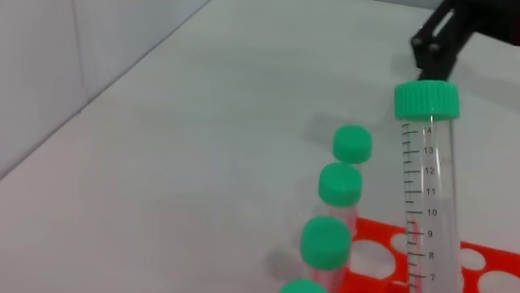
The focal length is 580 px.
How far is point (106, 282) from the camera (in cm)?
35.3
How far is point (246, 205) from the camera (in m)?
0.419
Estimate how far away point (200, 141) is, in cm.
48.0
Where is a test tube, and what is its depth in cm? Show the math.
Location: (325, 237)
Edge pixels: (301, 253), (346, 262)
Size in pixels = √((346 - 301)² + (262 - 253)²) = 46 px
Real size ≈ 1.9 cm
Distance = focal length × real size / size in pixels = 580 × 1.9 / 46 = 24.0 cm
